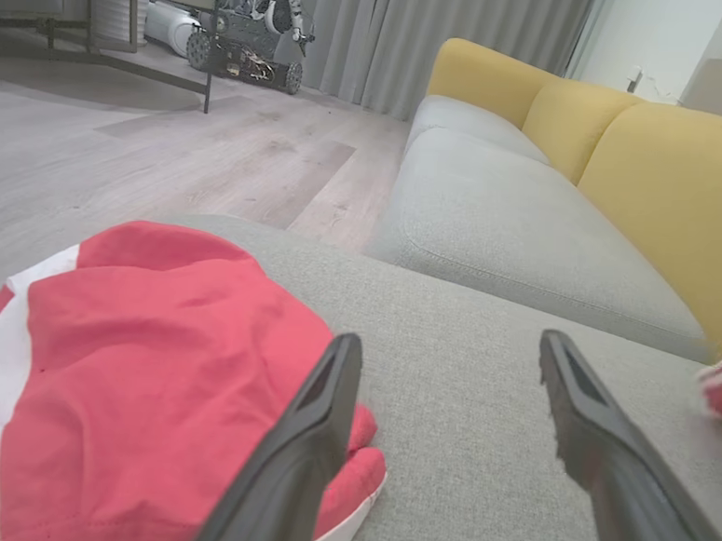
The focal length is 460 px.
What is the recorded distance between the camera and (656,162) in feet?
3.476

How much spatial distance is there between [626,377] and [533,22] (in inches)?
140.62

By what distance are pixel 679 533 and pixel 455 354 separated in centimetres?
29.7

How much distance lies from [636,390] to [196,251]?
0.361 meters

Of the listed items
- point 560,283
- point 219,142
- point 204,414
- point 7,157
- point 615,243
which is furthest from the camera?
point 219,142

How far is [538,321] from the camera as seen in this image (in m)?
0.445

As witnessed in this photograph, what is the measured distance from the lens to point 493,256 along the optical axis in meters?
0.648

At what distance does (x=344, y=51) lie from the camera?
3.546 m

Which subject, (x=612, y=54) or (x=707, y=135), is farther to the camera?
(x=612, y=54)

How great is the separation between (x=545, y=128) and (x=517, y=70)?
708 mm

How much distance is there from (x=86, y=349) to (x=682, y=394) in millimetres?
445

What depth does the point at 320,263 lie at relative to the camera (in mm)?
445

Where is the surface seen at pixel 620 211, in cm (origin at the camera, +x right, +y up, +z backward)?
(70.7, 16.7, -115.7)

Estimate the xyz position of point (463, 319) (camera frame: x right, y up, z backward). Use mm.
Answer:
(91, -44, -399)

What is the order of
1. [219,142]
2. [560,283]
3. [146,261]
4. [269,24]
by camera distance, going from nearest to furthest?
[146,261] → [560,283] → [219,142] → [269,24]

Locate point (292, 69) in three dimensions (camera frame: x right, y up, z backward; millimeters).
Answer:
(-428, 1299, -3165)

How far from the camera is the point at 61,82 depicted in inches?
79.51

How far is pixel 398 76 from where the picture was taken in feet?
11.651

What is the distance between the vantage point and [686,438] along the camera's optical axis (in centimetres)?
30.3

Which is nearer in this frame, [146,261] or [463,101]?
[146,261]

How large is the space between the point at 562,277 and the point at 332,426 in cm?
64.0

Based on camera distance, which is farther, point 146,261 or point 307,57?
point 307,57

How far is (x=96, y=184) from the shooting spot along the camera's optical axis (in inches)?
51.53
